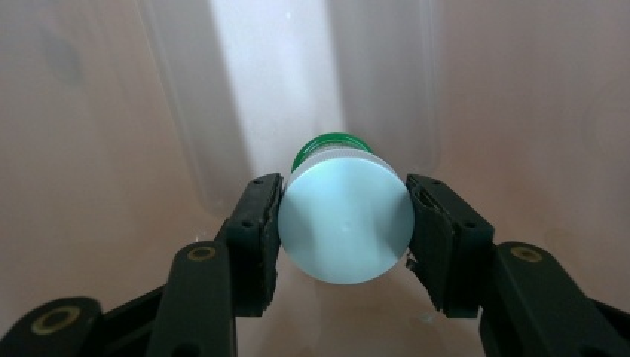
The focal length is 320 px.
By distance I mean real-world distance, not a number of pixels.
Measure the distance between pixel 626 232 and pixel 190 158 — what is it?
0.893 ft

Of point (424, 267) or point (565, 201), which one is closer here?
point (424, 267)

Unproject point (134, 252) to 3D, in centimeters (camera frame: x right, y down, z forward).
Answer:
(-11.0, 4.5, 19.5)

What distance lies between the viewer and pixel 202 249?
6.9cm

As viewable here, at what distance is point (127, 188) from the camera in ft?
0.598

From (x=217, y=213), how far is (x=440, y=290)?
140mm

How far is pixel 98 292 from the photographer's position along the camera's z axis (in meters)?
0.204

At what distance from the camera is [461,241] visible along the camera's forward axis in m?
0.069

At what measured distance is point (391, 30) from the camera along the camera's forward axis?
0.530ft

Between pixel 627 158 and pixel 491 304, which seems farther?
pixel 627 158

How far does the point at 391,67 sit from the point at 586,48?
10.6 centimetres

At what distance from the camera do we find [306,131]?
0.175m

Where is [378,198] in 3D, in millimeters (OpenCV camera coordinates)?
(17, 5, 86)

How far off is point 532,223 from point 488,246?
165 mm

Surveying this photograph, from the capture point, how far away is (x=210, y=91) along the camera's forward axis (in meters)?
0.167

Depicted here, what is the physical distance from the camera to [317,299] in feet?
0.678

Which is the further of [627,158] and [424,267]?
[627,158]
